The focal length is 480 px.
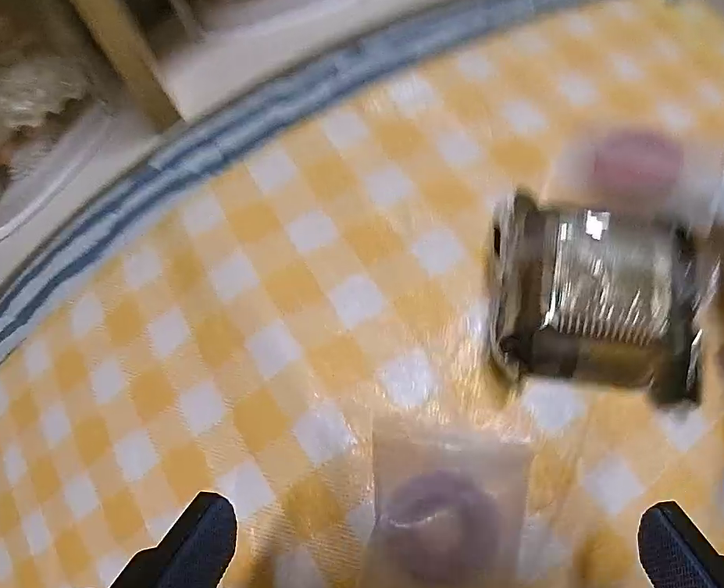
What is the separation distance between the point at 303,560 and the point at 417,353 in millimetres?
113

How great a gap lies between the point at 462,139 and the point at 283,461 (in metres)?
0.196

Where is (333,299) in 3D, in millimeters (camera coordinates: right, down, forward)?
(-14, 3, 254)

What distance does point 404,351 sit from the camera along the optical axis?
235 mm

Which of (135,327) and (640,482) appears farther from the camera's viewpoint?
(135,327)

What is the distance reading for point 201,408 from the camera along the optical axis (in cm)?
25.0

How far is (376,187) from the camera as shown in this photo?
270 millimetres

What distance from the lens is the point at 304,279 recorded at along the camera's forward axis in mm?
262

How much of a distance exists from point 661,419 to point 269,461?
7.41 inches

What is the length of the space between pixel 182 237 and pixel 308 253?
87mm

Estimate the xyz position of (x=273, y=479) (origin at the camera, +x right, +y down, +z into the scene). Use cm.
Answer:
(-4.5, 8.8, 22.8)

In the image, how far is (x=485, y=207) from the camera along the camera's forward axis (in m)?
0.250

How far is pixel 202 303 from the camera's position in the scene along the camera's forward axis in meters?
0.273

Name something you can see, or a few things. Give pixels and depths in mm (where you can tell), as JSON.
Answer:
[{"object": "yellow checked cloth", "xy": [248, 302], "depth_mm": 266}, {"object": "purple ring snack", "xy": [444, 525]}, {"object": "dark shiny foil packet", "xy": [600, 302]}, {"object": "pink snack", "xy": [639, 162]}]

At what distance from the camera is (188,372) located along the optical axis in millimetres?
260

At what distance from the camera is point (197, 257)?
28.4 cm

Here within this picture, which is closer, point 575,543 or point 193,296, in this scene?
point 575,543
